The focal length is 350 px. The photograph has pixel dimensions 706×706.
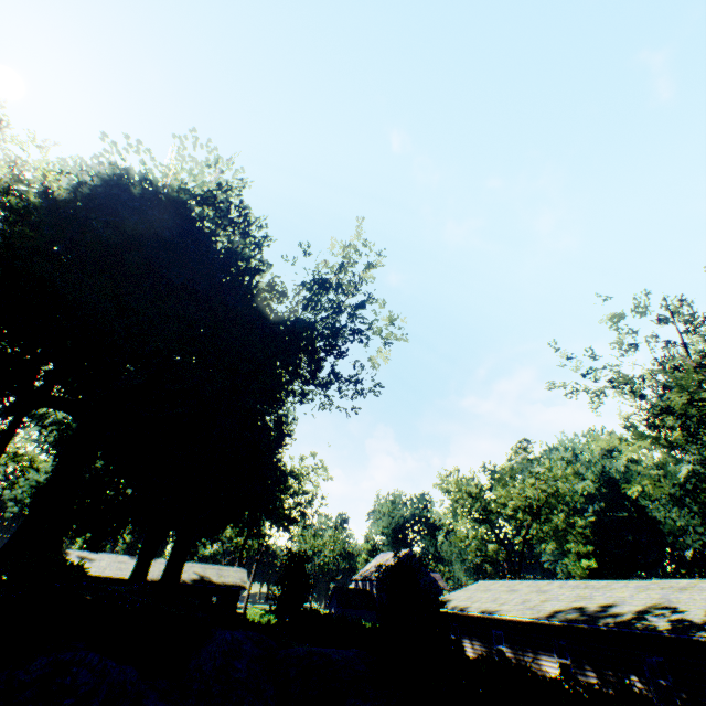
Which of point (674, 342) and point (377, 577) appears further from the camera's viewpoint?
point (674, 342)

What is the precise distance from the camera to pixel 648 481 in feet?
94.2

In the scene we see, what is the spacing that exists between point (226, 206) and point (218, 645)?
1033 inches

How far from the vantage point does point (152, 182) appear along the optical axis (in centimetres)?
2042

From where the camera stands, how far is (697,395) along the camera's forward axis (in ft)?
76.7

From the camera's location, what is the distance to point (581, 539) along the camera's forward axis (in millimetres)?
60750

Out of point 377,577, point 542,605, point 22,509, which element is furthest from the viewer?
point 22,509

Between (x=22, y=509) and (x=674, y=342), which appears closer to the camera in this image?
(x=674, y=342)

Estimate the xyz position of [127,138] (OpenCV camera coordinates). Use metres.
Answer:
(-11.92, -11.34, 18.66)

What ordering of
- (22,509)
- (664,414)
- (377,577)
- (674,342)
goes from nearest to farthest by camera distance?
(377,577), (674,342), (664,414), (22,509)

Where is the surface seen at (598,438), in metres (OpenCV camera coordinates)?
(23.64, 8.23, 34.00)

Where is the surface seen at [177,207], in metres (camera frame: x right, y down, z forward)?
(-10.66, -8.79, 21.39)

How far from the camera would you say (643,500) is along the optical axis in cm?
4988

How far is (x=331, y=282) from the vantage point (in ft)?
69.2

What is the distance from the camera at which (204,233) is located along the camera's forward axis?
22.9 metres

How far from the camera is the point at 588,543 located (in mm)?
60969

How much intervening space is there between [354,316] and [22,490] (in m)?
36.4

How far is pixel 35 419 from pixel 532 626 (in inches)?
1537

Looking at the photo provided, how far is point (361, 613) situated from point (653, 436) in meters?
41.9

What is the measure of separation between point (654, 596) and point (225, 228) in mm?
32638

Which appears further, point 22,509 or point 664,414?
point 22,509

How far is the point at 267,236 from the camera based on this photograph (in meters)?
25.9

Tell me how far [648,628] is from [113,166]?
33299 mm
